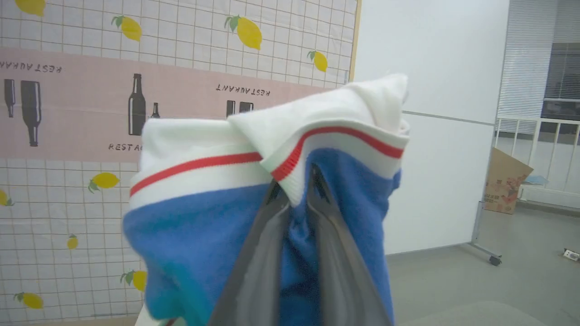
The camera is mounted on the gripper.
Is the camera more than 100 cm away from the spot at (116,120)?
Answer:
No
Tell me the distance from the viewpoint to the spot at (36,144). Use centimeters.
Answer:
I'd say 55.0 cm.
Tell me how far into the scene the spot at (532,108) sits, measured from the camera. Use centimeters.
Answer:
It's about 238.7 cm away.
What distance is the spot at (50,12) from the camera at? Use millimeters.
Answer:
About 510 mm from the camera.
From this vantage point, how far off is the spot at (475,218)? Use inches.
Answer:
The camera is 51.3 in from the spot at (475,218).
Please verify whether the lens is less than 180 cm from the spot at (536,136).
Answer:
No
